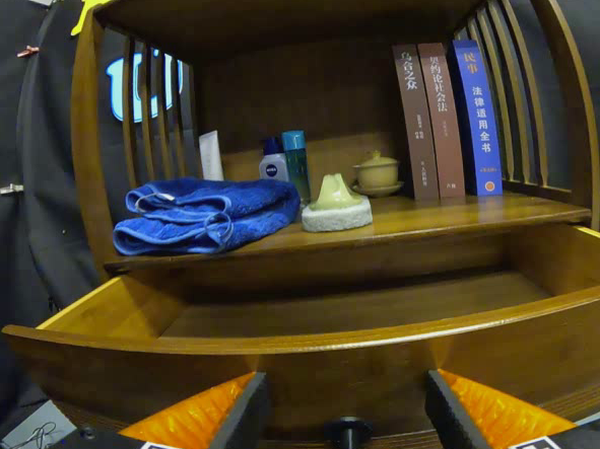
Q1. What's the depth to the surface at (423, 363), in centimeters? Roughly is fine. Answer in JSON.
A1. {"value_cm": 13}

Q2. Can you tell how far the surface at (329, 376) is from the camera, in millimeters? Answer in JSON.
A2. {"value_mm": 134}

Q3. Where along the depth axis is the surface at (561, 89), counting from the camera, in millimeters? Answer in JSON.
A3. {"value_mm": 244}

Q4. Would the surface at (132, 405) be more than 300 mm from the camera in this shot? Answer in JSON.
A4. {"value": false}

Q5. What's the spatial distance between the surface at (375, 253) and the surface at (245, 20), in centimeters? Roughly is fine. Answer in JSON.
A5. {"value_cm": 46}

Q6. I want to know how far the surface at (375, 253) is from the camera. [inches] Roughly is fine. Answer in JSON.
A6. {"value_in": 17}

